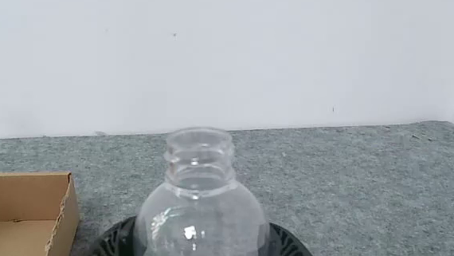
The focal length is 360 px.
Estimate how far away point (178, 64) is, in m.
0.469
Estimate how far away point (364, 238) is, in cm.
35.5
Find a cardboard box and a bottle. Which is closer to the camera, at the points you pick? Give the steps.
Cardboard box: at (13, 221), depth: about 34.9 cm
Bottle: at (201, 230), depth: about 10.8 cm
Compare the depths: 10.8 < 34.9
Closer to the camera: bottle
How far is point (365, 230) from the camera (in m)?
0.363
